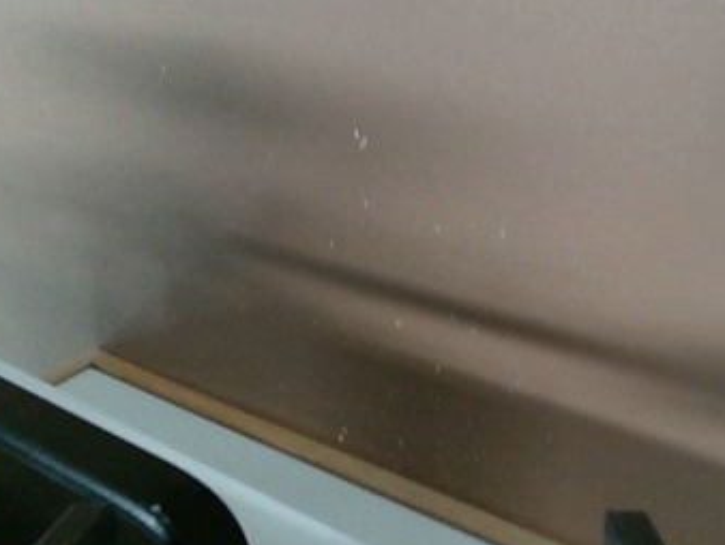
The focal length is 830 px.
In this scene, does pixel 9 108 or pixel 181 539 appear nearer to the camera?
pixel 181 539

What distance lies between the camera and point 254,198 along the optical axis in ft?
1.095

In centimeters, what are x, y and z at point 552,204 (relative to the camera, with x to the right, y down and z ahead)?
(6.0, -2.1, 25.7)

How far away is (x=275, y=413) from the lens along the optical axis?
1.243 ft

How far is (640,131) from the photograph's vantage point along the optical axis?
0.231 m

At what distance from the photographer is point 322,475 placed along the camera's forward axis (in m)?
0.351

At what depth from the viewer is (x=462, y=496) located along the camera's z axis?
1.082 feet

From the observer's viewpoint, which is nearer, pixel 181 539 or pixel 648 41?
pixel 181 539

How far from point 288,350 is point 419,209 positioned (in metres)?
0.102

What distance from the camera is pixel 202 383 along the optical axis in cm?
40.2

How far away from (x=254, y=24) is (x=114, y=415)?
0.672 feet

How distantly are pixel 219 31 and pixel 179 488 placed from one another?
0.626 feet

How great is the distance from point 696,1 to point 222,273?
225 mm

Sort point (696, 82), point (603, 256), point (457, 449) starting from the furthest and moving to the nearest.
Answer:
1. point (457, 449)
2. point (603, 256)
3. point (696, 82)

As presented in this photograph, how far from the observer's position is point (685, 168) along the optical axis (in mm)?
228

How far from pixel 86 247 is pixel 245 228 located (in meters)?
0.113

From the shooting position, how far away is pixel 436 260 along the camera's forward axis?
0.293 metres

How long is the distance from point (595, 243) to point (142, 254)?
22.2 centimetres

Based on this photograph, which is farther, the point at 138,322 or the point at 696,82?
the point at 138,322

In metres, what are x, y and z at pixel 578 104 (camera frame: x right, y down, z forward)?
(0.064, -0.050, 0.239)

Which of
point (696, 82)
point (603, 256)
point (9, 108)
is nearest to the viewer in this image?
point (696, 82)

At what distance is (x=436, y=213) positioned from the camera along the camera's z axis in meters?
0.285

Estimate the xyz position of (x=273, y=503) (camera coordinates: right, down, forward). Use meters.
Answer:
(-0.024, 0.062, 0.232)
